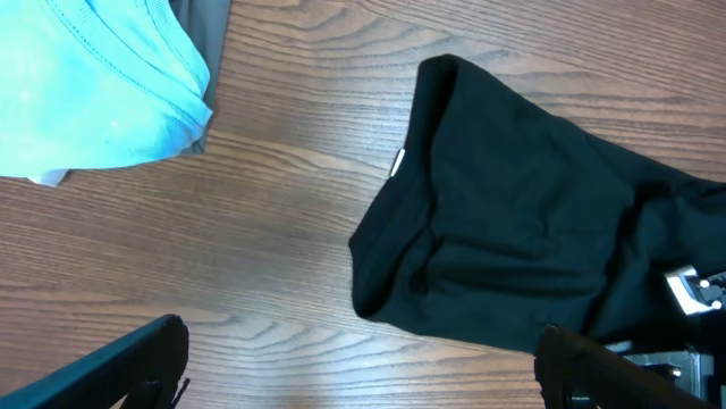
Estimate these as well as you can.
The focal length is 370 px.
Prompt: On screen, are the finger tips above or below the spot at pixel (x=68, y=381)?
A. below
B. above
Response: B. above

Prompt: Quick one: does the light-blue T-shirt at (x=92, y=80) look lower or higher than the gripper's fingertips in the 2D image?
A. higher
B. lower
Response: A. higher

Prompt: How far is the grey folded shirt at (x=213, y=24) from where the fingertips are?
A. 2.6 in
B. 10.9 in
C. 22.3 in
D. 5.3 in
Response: B. 10.9 in

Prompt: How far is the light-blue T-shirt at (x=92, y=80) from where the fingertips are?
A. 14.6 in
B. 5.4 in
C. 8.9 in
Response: C. 8.9 in

